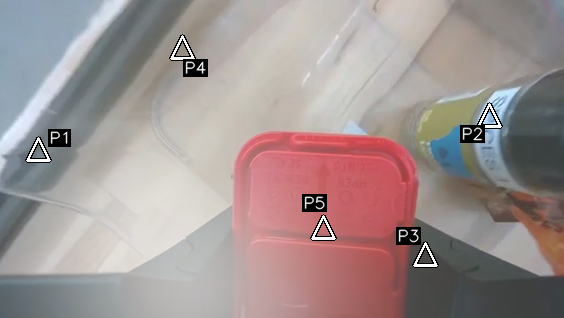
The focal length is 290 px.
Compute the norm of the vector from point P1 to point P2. 23cm
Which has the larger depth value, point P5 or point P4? point P4
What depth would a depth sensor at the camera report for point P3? 7cm
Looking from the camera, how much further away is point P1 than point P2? 6cm
